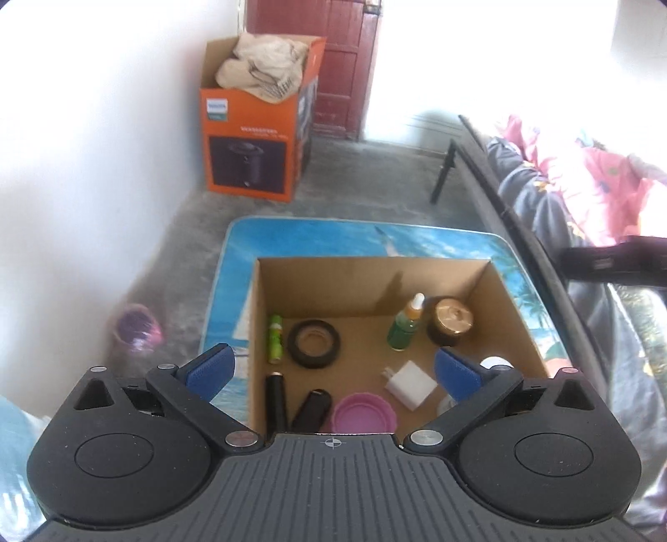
Input: How far is the cardboard box at <479, 287> from the point at <338, 319>? Use a full sentence.
Output: The distance from the cardboard box at <479, 287> to the point at <338, 319> is 8.0 in.
Input: Estimate depth: the cardboard box at <479, 287>. Use a full sentence.
Output: The camera is separated from the cardboard box at <479, 287> by 15.9 in.
Input: I'm trying to figure out if the point at <173, 229> or the point at <76, 323> is closer to the camera. Which? Use a full sentence.
Output: Of the point at <76, 323> and the point at <173, 229>, the one nearer the lens is the point at <76, 323>.
Input: How far does the point at <275, 317> sit from the point at <590, 229>? Use a full sentence.
Output: The point at <590, 229> and the point at <275, 317> are 31.0 in apart.
Input: What distance separates the point at <275, 317> from the camera? Use a full sentence.
Output: Seen from the camera, the point at <275, 317> lies at a depth of 15.4 in.
